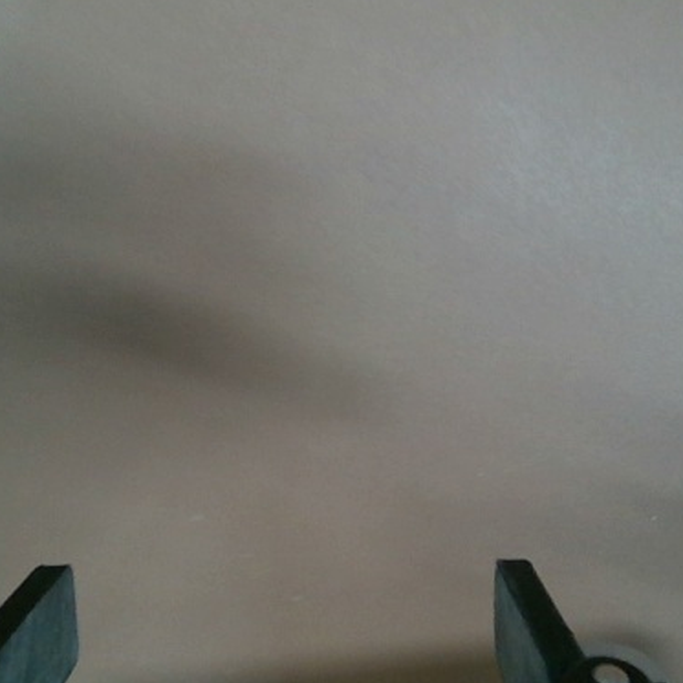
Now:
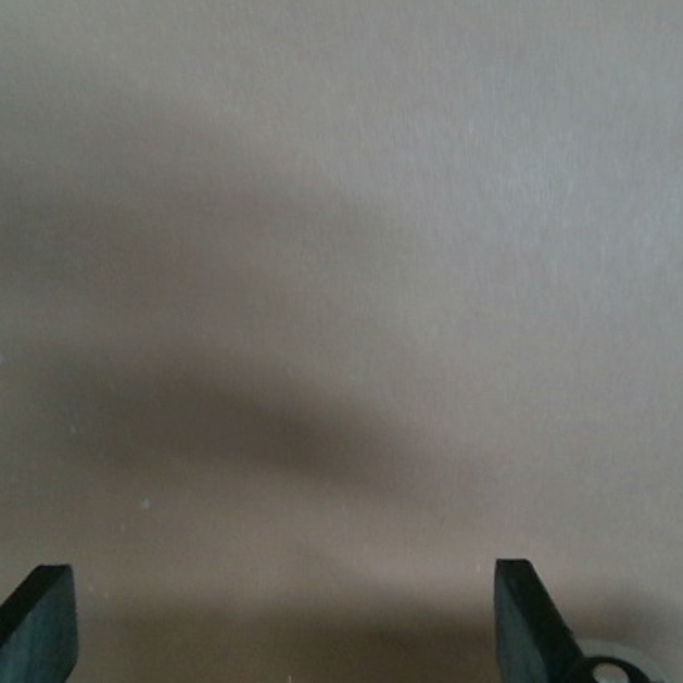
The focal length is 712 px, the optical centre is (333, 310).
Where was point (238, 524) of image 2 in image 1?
[359, 604]
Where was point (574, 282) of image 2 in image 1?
[567, 436]
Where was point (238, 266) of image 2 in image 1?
[351, 446]
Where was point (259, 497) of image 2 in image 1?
[371, 585]
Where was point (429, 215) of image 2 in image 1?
[472, 404]
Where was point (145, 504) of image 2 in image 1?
[297, 597]
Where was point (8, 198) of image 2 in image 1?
[200, 418]
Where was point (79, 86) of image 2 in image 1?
[243, 346]
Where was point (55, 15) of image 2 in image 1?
[226, 305]
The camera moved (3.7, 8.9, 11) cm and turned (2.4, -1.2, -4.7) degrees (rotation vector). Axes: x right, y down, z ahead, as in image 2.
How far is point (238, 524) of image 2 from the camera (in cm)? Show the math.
Match in image 1: (359, 604)
Lens distortion: small
Without the rotation = (359, 604) rotated by (-2.4, 1.2, 4.7) degrees = (349, 642)
Parallax in y = 642 − 524 = 118 px
Pixels from centre = 642 − 310 = 332 px
Depth = (focal length × move down − pixels from centre × move ahead) / parallax = (712 × 8.9 − 332 × 11) / 118 = (6336.8 − 3652) / 118 = 2684.8 / 118 = 22.8 cm
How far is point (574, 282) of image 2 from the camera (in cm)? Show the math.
Match in image 1: (567, 436)
Lens distortion: small
Without the rotation = (567, 436) rotated by (-2.4, 1.2, 4.7) degrees = (573, 488)
Parallax in y = 488 − 282 = 206 px
Pixels from centre = 488 − 310 = 178 px
Depth = (focal length × move down − pixels from centre × move ahead) / parallax = (712 × 8.9 − 178 × 11) / 206 = (6336.8 − 1958) / 206 = 4378.8 / 206 = 21.3 cm
